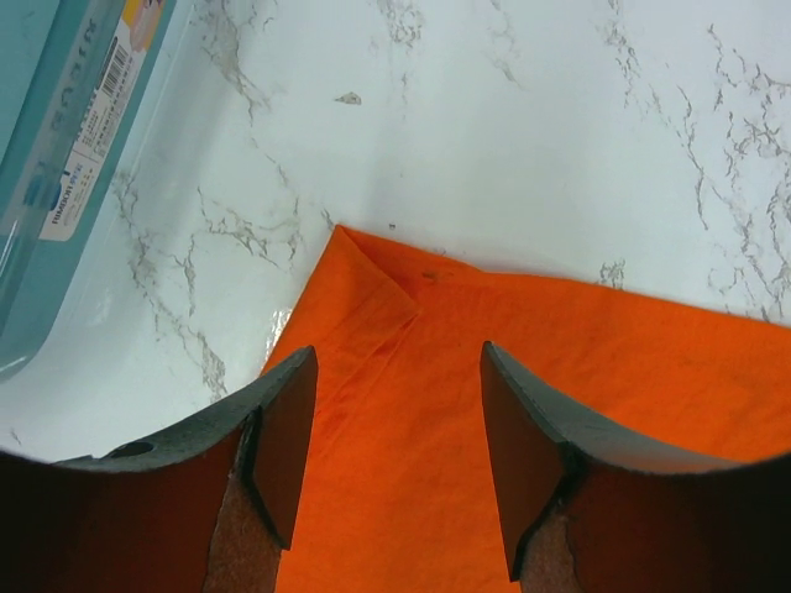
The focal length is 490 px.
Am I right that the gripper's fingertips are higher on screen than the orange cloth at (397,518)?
Yes.
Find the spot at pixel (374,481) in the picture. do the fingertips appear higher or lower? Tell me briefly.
In the picture, the fingertips appear higher than the spot at pixel (374,481).
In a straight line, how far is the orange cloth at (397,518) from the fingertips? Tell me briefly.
Straight-line range from the fingertips to the orange cloth at (397,518): 0.123 metres.
